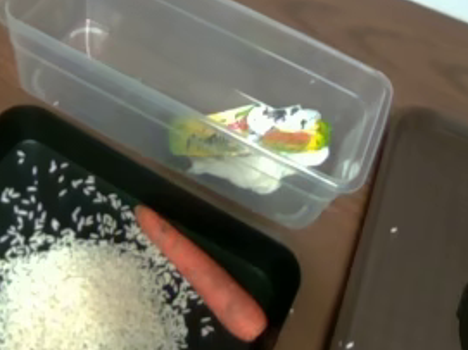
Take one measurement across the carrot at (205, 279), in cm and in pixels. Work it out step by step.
Real size ≈ 13.4 cm
Opposite edges: (136, 210), (260, 333)
Apparent size = √((260 - 136)² + (333 - 210)²) = 175 px
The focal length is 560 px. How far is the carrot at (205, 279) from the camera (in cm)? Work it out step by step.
Distance from the camera = focal length · real size / apparent size = 560 · 13.4 / 175 = 42.9 cm
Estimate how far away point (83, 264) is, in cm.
43.0
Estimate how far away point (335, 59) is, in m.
0.483
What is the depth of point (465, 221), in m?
0.519
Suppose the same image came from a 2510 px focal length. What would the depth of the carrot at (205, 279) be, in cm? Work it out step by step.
Distance from the camera = focal length · real size / apparent size = 2510 · 13.4 / 175 = 192.2 cm
